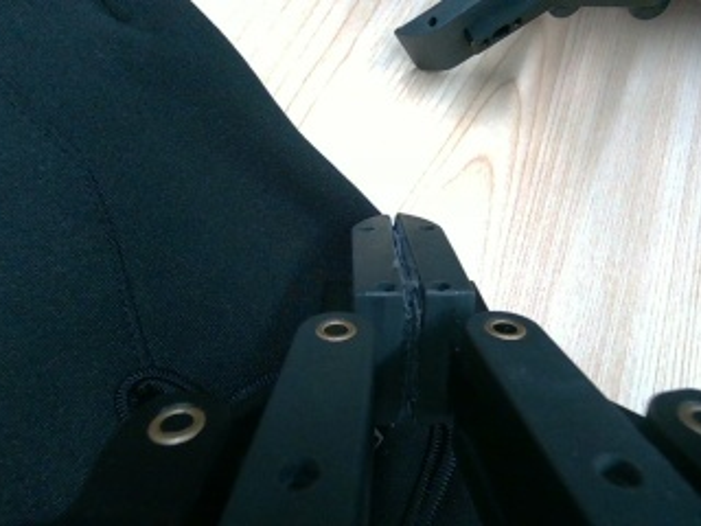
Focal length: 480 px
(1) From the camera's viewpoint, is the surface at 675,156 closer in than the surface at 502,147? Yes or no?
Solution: no
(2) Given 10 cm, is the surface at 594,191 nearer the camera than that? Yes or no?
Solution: no
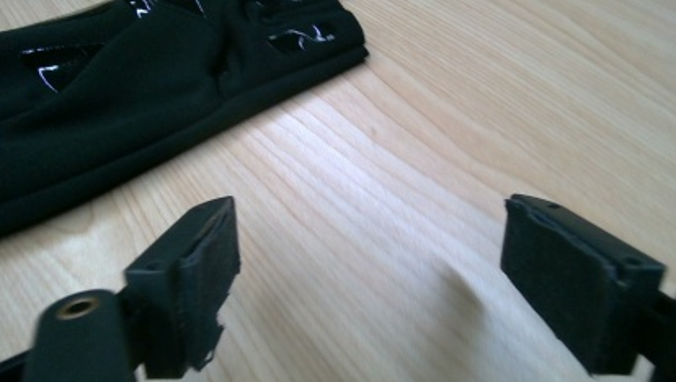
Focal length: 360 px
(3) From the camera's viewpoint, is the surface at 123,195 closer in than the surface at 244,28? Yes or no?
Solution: yes
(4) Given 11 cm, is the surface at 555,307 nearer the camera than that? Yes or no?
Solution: yes
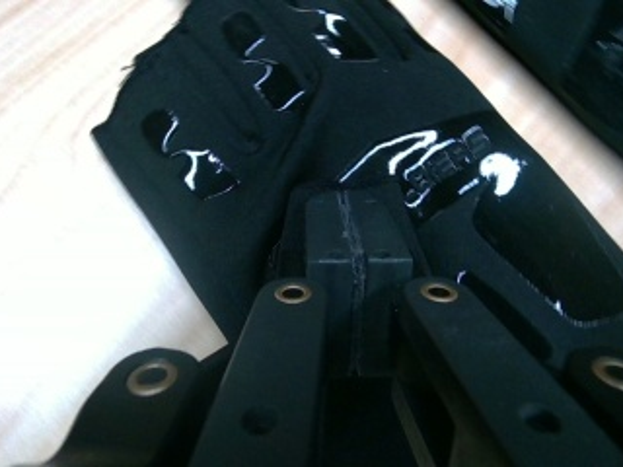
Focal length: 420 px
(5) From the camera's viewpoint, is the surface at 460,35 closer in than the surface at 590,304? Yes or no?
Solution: no
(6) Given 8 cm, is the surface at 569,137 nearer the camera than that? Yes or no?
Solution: no
